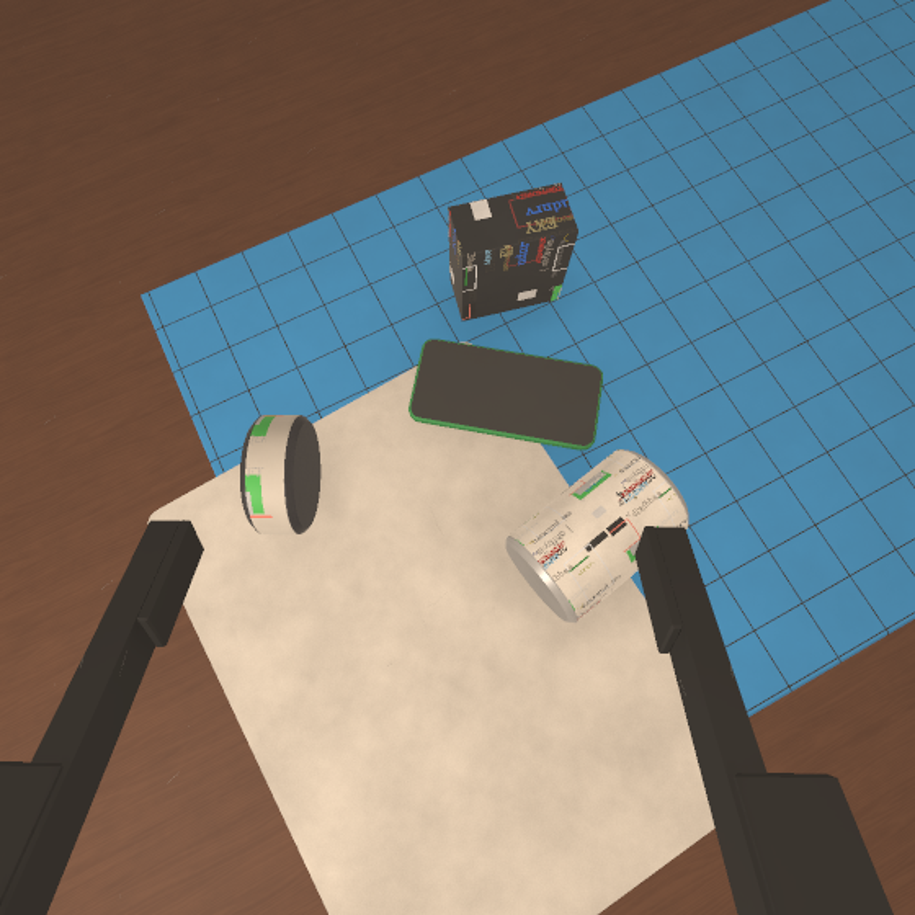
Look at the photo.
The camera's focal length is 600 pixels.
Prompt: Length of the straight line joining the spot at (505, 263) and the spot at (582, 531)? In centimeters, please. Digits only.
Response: 20

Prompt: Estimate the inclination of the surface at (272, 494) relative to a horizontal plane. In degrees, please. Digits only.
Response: 32

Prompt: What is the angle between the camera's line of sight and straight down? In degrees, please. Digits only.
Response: 16

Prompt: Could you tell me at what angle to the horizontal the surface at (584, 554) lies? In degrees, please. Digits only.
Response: 7

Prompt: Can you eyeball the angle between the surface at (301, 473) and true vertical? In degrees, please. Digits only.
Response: 0

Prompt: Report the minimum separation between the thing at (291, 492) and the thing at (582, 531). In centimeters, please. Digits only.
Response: 14

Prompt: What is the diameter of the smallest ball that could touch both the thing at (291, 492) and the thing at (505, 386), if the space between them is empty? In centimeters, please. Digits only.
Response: 8

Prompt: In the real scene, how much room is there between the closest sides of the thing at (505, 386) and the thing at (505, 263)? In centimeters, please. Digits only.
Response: 2

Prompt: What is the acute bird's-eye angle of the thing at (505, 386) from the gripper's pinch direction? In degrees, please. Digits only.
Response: 10

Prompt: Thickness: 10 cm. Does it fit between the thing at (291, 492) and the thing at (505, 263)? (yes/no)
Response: Yes.

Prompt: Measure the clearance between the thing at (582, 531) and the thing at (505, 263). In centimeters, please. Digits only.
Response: 15

